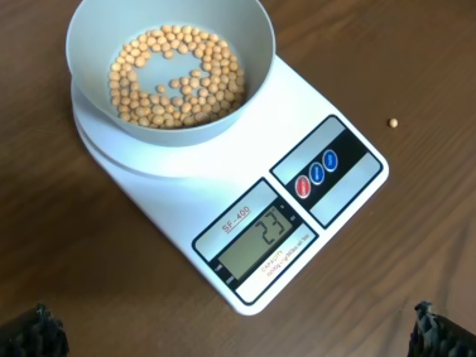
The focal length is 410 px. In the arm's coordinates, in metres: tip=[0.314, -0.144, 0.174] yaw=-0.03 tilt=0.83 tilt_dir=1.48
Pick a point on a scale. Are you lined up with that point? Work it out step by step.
Scale: pixel (164, 192)
Where the gripper would land, going straight down: (218, 345)
Offset right in the picture: about -0.039 m
Offset up in the picture: about 0.093 m
Picture right, in the arm's axes = (cos(yaw), sin(yaw)) = (cos(-0.03), sin(-0.03)) = (1.000, -0.030)
Picture up, in the arm's axes = (-sin(yaw), cos(yaw)) = (0.030, 1.000)
Move = offset right * picture right + offset up * picture up = -0.039 * (1.000, -0.030) + 0.093 * (0.030, 1.000) = (-0.036, 0.094) m
New position = tip + move = (0.314, -0.144) + (-0.036, 0.094) = (0.278, -0.050) m
Length of the move = sqrt((-0.036)^2 + 0.094^2) = 0.101 m
Lined up (within 0.02 m)? 0.101 >= 0.02, so no
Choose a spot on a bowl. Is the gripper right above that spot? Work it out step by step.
Bowl: pixel (92, 22)
Where the gripper would land, going straight down: (218, 345)
Offset right in the picture: about -0.083 m
Offset up in the picture: about 0.182 m
Picture right, in the arm's axes = (cos(yaw), sin(yaw)) = (cos(-0.03), sin(-0.03)) = (1.000, -0.030)
Picture up, in the arm's axes = (-sin(yaw), cos(yaw)) = (0.030, 1.000)
Move = offset right * picture right + offset up * picture up = -0.083 * (1.000, -0.030) + 0.182 * (0.030, 1.000) = (-0.078, 0.184) m
New position = tip + move = (0.314, -0.144) + (-0.078, 0.184) = (0.236, 0.040) m
Length of the move = sqrt((-0.078)^2 + 0.184^2) = 0.200 m
Lined up (within 0.02 m)? 0.200 >= 0.02, so no
